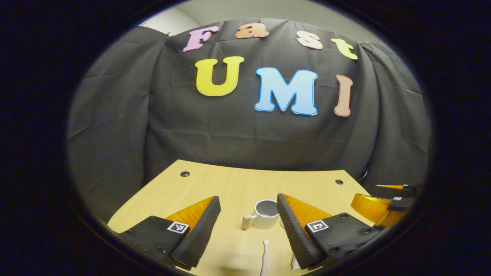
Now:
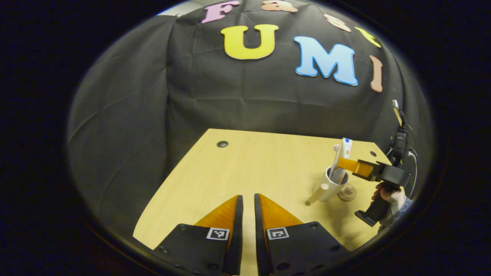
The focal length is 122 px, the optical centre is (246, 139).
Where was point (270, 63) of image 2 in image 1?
[233, 99]
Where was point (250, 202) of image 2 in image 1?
hidden
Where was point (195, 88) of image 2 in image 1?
[171, 121]
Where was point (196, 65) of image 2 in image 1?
[173, 101]
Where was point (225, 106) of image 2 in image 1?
[193, 140]
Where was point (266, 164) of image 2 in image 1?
[214, 192]
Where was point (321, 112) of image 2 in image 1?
[279, 146]
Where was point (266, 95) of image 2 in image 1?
[226, 132]
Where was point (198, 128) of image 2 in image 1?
[171, 158]
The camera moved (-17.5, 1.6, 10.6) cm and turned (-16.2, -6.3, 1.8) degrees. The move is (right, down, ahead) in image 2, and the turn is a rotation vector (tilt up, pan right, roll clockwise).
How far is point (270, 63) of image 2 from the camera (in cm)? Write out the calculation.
In image 1: (233, 99)
Lens distortion: too large to triangulate
Depth ≈ 58.3 cm
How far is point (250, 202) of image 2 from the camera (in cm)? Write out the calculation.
In image 1: hidden, so can't triangulate
Depth ≈ 34.8 cm
